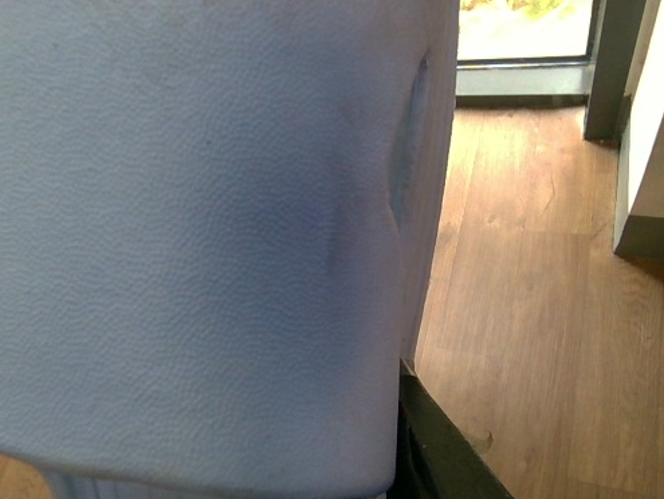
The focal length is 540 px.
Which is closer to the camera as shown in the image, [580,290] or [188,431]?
[188,431]

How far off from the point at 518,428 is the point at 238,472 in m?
0.688

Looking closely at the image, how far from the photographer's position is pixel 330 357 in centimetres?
6.3

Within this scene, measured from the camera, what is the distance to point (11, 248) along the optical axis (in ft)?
0.195

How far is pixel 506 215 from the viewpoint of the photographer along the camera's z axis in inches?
34.08

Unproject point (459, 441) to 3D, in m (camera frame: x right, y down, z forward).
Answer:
(0.018, 0.027, 0.075)

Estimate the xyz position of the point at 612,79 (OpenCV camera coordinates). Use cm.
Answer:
(46.7, -28.3, 90.8)

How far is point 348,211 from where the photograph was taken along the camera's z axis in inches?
2.49

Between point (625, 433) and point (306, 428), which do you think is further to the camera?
point (625, 433)

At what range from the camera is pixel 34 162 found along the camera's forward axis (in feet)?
0.192

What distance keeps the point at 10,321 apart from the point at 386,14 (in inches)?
2.23

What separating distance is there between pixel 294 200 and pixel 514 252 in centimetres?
81.1

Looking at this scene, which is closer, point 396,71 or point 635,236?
point 396,71

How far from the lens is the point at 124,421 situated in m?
0.058

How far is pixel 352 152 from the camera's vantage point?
6.3 centimetres

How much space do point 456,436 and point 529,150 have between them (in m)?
0.934

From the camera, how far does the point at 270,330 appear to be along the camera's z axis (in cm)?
6.0

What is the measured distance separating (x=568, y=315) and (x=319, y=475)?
0.758 meters

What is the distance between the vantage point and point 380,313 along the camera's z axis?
69 millimetres

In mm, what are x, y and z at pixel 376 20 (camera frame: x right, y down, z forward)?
(5, -27, 63)
